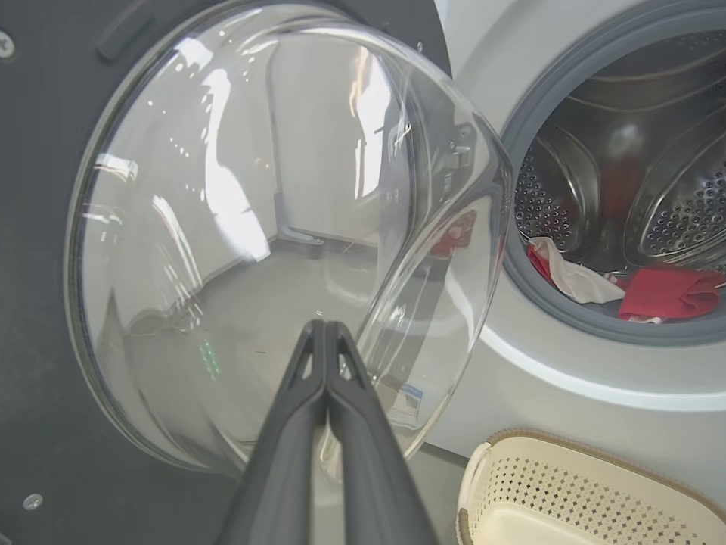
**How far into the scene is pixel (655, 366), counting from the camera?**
437 millimetres

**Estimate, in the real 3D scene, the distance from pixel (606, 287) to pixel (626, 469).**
228 millimetres

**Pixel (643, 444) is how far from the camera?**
460 millimetres

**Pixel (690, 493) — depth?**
441 millimetres

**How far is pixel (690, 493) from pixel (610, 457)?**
84 millimetres

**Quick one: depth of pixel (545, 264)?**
477 millimetres

